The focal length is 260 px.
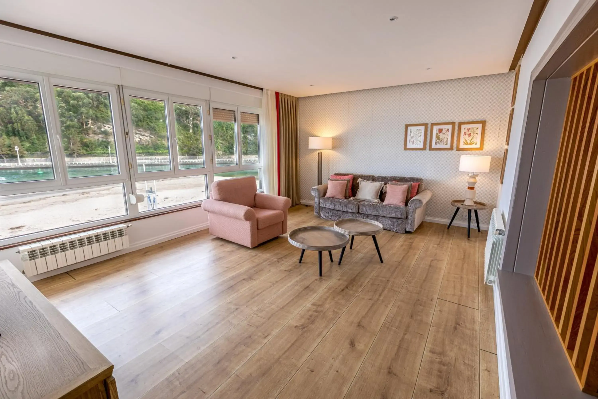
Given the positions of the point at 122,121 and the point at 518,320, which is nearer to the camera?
the point at 518,320

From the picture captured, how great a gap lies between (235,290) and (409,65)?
11.5 feet

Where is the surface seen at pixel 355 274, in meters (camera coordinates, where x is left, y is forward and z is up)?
(-0.61, 2.84, -0.81)

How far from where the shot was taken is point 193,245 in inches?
145

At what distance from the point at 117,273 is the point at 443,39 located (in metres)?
4.22

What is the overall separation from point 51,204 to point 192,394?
2.82 meters

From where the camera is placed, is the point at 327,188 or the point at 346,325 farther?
the point at 327,188

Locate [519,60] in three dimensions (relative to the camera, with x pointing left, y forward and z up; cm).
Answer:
(-272, 324, 172)

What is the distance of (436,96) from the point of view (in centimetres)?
439

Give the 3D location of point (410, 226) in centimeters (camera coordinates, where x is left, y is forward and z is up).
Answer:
(-173, 406, -41)

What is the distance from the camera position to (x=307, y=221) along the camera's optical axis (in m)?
4.76

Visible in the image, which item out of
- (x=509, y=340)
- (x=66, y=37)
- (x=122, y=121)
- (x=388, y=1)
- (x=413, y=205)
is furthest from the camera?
(x=413, y=205)

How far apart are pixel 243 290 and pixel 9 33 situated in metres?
3.25

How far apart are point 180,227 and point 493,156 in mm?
4976

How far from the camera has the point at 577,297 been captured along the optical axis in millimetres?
1158

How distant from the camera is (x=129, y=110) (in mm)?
3391

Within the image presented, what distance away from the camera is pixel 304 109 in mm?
5926

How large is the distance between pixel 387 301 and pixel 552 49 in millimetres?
2015

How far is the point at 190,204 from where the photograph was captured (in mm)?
4254

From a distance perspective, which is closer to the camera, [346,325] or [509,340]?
[509,340]

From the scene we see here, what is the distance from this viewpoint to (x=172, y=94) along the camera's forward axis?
12.5 ft

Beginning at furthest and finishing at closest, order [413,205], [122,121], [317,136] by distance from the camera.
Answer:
[317,136] > [413,205] > [122,121]

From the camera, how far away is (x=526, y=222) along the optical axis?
187cm
